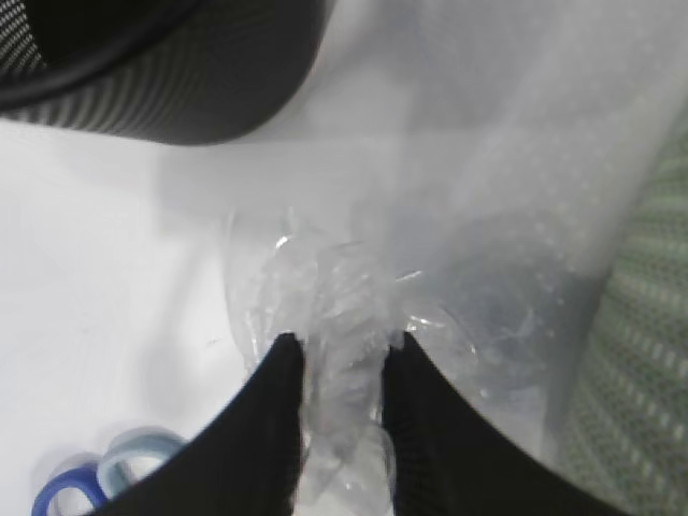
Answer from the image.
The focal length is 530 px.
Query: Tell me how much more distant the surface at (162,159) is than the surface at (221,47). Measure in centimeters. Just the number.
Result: 8.7
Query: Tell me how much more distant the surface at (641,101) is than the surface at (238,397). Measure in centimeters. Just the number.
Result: 6.4
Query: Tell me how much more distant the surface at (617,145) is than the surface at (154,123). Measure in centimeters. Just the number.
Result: 7.0
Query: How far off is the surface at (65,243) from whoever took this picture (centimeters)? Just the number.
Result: 15.8
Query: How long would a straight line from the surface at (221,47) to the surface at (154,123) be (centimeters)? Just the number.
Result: 2.4
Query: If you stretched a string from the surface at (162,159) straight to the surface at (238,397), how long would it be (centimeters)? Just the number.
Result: 8.9
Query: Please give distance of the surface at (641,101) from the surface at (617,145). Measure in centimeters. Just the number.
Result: 1.4
